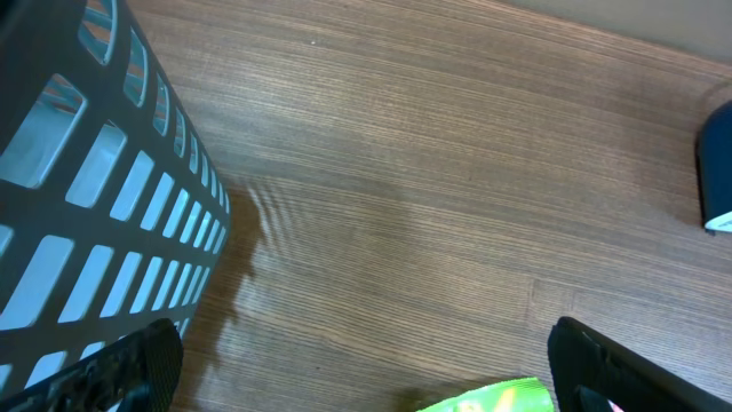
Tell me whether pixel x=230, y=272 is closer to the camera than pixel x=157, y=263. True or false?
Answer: false
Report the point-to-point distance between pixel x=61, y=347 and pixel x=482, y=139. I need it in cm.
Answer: 33.8 centimetres
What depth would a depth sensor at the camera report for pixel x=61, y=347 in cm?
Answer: 12.9 centimetres
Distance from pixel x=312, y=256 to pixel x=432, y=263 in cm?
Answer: 10.5 centimetres
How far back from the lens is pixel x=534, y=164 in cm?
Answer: 35.6 centimetres
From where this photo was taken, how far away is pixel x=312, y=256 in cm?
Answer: 32.3 centimetres
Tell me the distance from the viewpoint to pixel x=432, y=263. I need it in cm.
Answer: 32.7 centimetres
